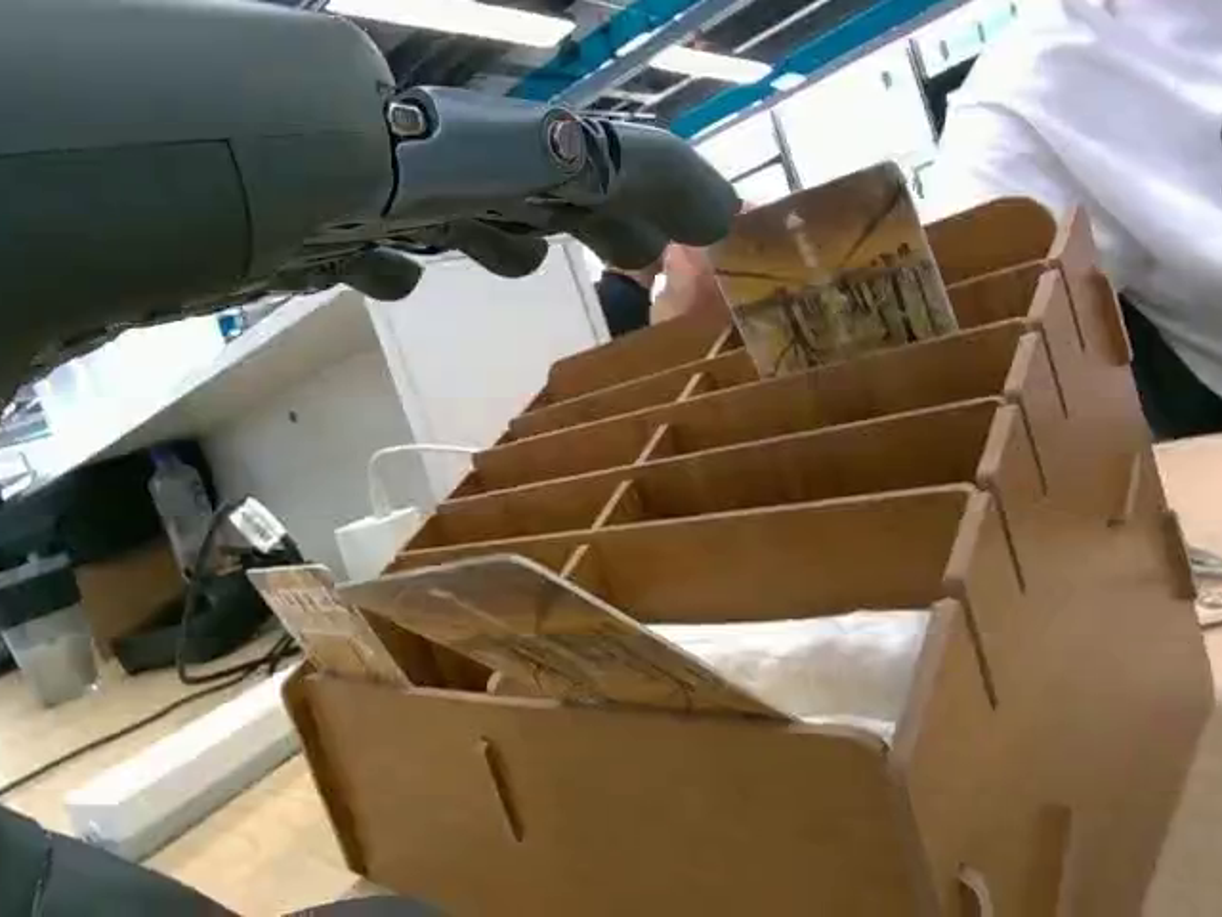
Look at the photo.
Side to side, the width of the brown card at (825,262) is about 0.049 m.
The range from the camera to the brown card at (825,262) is 0.201 m.
